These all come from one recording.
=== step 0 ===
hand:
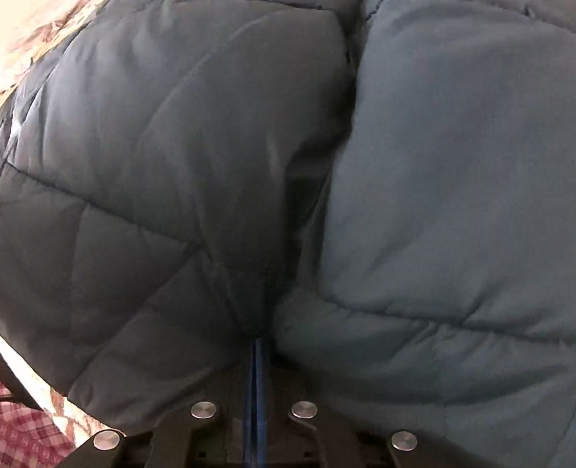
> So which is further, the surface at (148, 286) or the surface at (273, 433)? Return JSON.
{"value": "surface at (148, 286)"}
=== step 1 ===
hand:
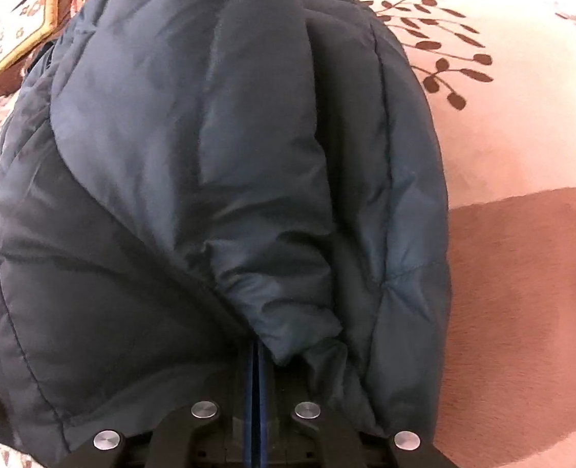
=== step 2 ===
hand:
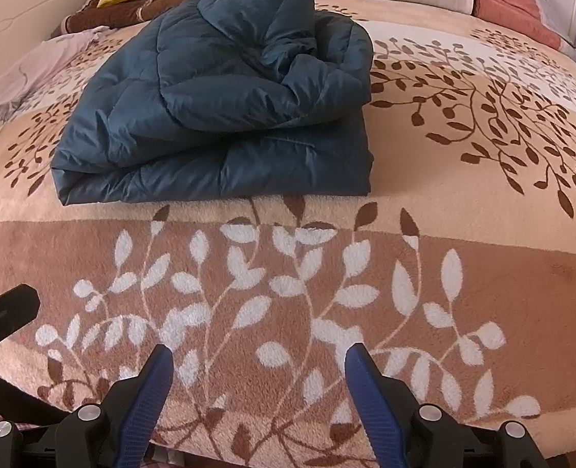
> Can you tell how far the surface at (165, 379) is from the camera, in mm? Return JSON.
{"value_mm": 98}
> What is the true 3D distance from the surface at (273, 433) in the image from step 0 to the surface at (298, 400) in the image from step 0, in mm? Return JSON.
{"value_mm": 14}
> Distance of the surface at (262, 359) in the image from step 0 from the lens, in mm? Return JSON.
{"value_mm": 90}
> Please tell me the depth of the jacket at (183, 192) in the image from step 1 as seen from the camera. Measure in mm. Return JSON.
{"value_mm": 85}
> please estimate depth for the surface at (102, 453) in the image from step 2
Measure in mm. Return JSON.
{"value_mm": 51}
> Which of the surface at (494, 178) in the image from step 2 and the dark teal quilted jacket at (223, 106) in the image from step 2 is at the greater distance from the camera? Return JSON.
{"value": "surface at (494, 178) in the image from step 2"}
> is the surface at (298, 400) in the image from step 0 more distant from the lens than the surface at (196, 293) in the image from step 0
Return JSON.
{"value": false}
